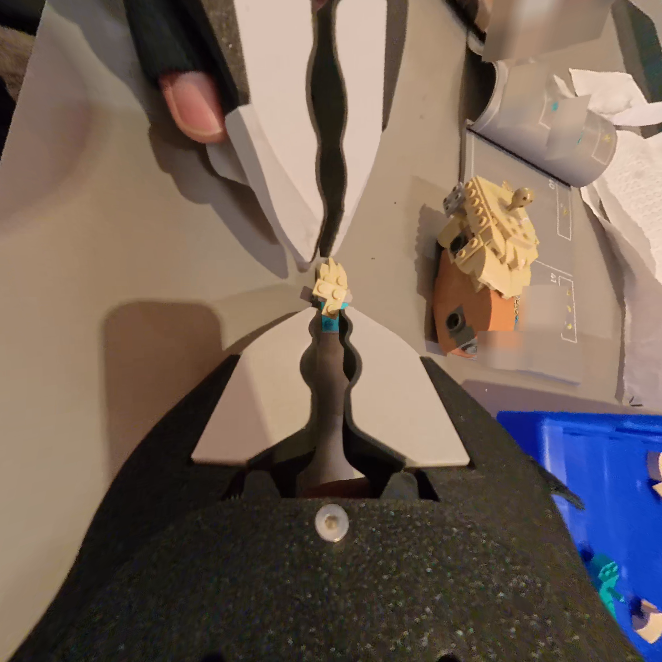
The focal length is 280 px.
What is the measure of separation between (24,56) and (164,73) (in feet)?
4.558

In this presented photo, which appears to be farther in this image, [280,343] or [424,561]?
[280,343]

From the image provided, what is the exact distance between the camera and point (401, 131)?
20.7cm

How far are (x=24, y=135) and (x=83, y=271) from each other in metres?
0.067

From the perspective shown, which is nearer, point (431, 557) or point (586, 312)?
point (431, 557)

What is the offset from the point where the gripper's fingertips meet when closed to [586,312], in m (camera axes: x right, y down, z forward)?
(0.225, -0.007, 0.100)

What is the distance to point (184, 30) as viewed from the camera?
79 mm

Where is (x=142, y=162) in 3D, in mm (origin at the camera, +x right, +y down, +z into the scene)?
(-95, -84, 140)

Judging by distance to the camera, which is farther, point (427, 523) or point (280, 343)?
point (280, 343)

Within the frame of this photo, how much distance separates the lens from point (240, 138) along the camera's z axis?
3.51 inches

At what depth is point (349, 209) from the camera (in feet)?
0.383

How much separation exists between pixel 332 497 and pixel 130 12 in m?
0.197

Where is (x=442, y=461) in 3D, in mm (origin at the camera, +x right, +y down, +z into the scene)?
(26, 30, 64)

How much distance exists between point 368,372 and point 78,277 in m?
0.132

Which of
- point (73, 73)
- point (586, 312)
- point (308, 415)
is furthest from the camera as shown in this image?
point (586, 312)

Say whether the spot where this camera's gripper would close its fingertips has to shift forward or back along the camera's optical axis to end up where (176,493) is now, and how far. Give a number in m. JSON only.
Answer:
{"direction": "back", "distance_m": 0.087}

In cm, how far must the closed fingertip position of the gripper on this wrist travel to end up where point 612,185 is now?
32.5

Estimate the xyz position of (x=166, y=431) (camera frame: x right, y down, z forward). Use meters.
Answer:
(-0.041, 0.025, 0.069)

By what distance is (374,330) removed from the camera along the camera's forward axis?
109 mm

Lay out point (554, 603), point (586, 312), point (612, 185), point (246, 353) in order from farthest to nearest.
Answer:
1. point (612, 185)
2. point (586, 312)
3. point (246, 353)
4. point (554, 603)

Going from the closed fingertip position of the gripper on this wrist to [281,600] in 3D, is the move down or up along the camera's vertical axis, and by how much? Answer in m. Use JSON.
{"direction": "down", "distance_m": 0.049}

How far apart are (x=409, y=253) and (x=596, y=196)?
0.246 meters

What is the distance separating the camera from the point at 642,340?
0.244 metres

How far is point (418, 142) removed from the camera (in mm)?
211

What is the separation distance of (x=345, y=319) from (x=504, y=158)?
23.2 centimetres

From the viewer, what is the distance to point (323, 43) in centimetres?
9.5

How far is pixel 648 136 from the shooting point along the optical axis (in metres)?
0.360
